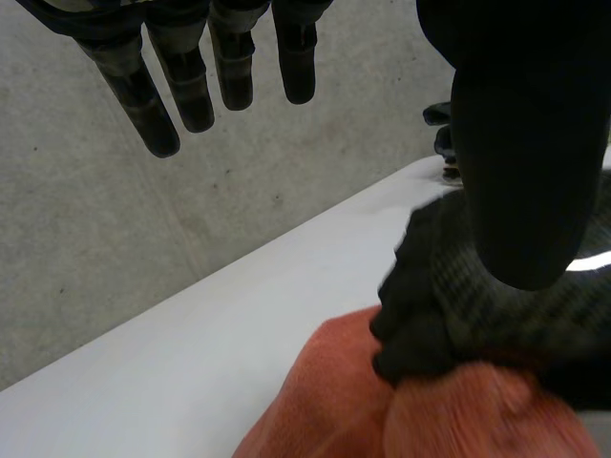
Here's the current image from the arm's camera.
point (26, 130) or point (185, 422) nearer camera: point (185, 422)
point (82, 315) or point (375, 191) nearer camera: point (82, 315)
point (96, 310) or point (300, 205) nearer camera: point (96, 310)
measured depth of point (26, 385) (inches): 22.4
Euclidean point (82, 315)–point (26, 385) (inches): 4.8
